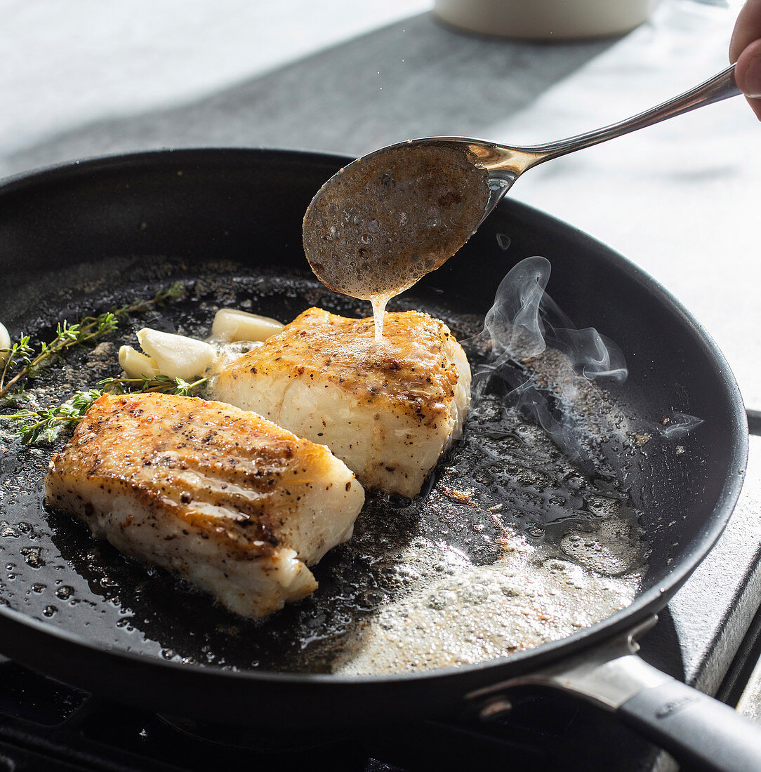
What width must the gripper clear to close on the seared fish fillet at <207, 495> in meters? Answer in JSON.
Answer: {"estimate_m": 0.054}
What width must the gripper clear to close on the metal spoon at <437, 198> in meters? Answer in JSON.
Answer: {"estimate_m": 0.040}
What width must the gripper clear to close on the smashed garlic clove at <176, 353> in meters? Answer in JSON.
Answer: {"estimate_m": 0.016}
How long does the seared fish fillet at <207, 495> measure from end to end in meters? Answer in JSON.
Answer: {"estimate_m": 0.092}
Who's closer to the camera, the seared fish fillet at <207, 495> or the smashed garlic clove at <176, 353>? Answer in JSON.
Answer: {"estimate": "seared fish fillet"}
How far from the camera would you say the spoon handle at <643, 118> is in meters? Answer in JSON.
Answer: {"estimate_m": 0.375}
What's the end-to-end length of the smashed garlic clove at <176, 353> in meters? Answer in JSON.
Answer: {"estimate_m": 0.028}
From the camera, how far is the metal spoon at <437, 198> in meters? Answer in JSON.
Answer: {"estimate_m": 0.412}
